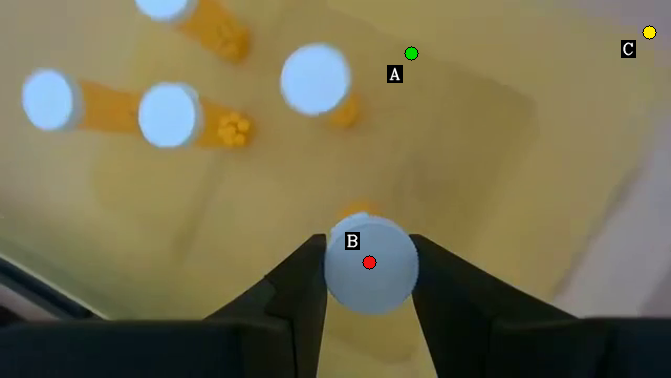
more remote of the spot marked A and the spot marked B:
spot marked A
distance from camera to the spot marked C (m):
0.17
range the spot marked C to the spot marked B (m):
0.19
